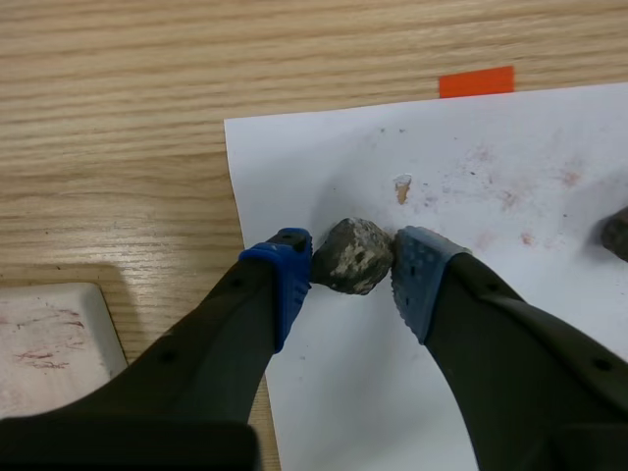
How far off is the spot at column 255, row 247 from whoever took this picture, in mm?

113

200 mm: is the spot at column 117, row 247 farther than that from the camera?

nope

So how far away from us is the white block located at column 54, row 343 in this picture, in mm?

129

Report the depth value at the spot at column 318, row 281. [mm]

129

Does the spot at column 403, row 389 fall at a range of less than 73 mm from the camera?

nope

